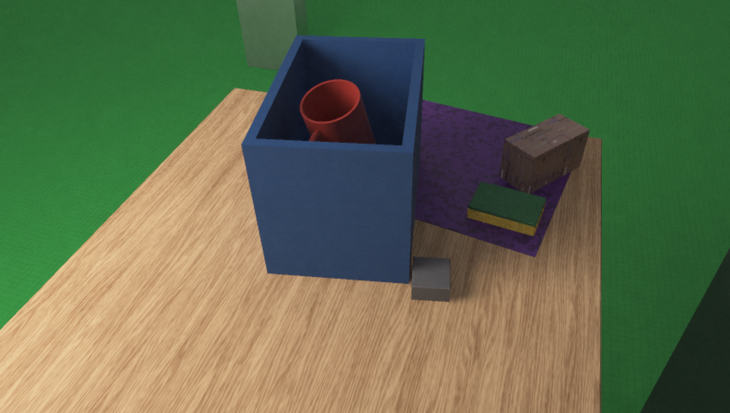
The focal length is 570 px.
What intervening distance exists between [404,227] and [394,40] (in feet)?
1.04

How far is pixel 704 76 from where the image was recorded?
9.721 feet

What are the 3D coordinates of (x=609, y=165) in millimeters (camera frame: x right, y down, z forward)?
(1031, -172, 2407)

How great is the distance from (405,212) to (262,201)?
0.18m

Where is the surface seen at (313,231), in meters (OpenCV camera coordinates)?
(-0.067, 0.033, 0.743)

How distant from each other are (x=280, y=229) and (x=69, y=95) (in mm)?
2735

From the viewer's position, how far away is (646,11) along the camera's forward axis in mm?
3609

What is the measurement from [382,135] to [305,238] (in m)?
0.30

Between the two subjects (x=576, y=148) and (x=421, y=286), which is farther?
(x=576, y=148)

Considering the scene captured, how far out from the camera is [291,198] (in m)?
0.71

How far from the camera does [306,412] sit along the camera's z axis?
2.121 feet

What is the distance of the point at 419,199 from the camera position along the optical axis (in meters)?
0.92

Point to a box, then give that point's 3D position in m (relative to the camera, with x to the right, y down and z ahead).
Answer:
(543, 153), at (0.276, -0.082, 0.882)

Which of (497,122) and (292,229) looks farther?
(497,122)

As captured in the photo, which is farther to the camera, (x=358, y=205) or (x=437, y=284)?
(x=437, y=284)

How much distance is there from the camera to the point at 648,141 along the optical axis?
2532 millimetres

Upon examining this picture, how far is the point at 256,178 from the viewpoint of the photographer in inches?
27.41

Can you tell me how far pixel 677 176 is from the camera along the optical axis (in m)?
2.34

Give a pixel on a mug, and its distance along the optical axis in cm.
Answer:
(334, 107), 81.6 cm
